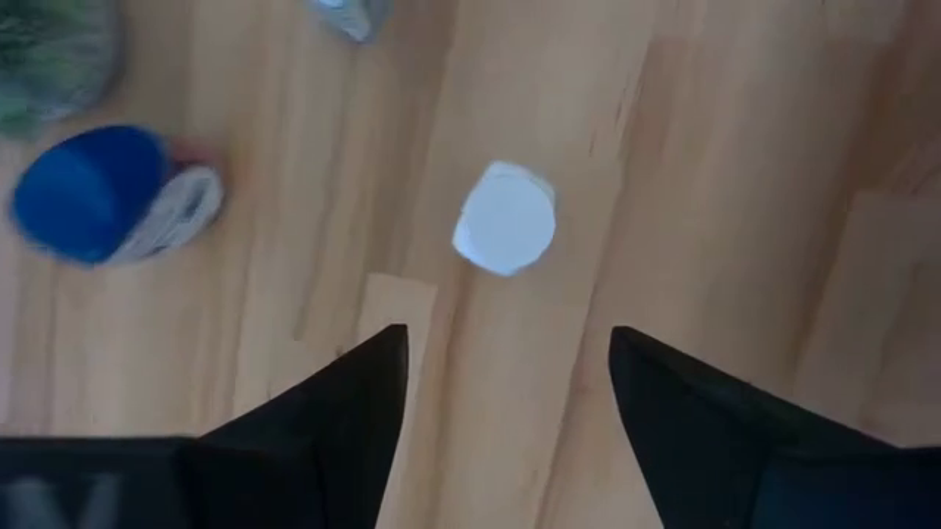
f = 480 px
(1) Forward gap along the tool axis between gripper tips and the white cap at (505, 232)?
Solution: 9.7 cm
